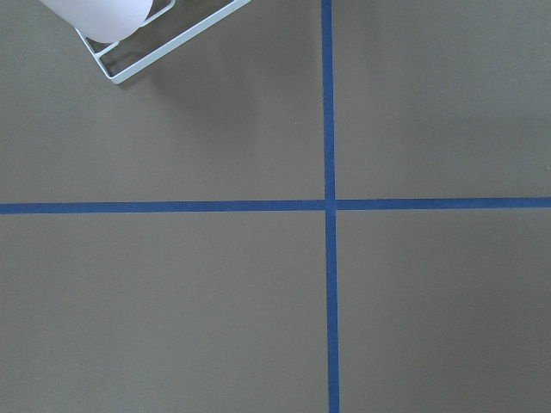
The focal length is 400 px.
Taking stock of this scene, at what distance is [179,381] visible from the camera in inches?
14.71

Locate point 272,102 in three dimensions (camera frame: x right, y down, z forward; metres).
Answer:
(-0.003, -0.102, 0.386)

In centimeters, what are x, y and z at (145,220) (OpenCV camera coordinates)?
(-12.4, 1.1, 38.2)

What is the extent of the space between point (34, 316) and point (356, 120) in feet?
1.178

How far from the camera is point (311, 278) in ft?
1.235

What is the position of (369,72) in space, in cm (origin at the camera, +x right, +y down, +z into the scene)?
(9.0, -13.1, 38.6)

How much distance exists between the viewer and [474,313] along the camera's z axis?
1.220 ft

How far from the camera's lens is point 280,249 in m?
0.378

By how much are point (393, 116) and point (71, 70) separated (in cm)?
31.6

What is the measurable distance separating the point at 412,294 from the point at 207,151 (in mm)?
236

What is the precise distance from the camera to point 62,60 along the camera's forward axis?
39.1cm

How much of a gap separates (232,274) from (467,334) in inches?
8.85

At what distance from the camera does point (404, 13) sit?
1.275 ft

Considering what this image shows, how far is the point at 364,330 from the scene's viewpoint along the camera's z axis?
37.3 centimetres

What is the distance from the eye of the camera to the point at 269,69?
388 millimetres

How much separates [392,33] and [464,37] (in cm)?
7.0

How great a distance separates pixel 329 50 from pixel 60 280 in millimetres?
339

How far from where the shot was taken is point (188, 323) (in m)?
0.376
